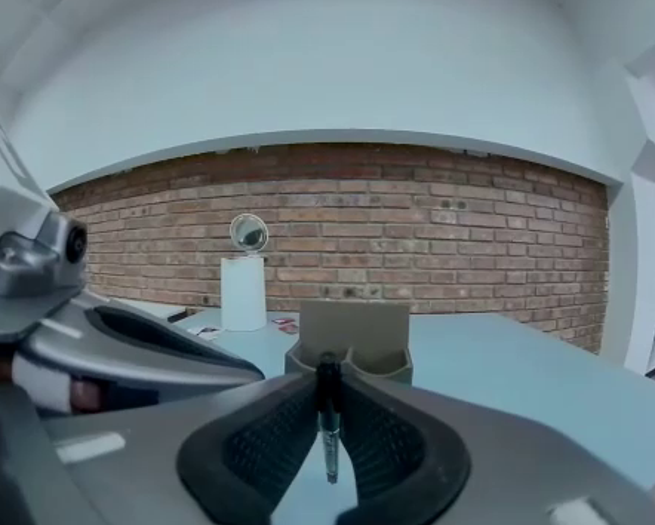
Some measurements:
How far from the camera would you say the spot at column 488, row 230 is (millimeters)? About 780 mm from the camera.
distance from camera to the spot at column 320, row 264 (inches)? Maybe 32.5 in.
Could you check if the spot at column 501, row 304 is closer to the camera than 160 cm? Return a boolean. True
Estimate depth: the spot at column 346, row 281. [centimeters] Approximately 82.2 cm.
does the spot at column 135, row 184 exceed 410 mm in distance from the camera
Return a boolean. True
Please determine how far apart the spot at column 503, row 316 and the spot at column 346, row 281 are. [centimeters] Roughly 63.2 cm.
